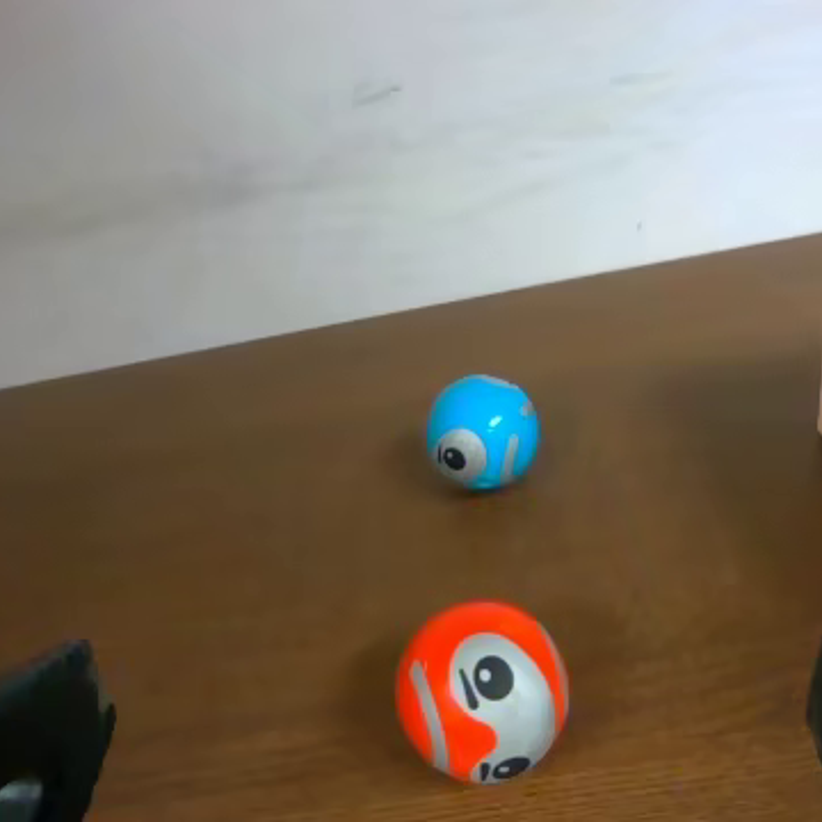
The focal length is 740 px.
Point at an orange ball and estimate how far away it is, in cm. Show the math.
Pixel: (464, 754)
Opposite edges: (398, 692), (565, 692)
Apparent span = 565 − 398 = 167 px
True span ≈ 5.4 cm
Distance from the camera = focal length × true span ÷ apparent span = 740 × 5.4 ÷ 167 = 23.9 cm
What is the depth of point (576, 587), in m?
0.327
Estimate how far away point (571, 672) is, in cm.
29.0
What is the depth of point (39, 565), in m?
0.414
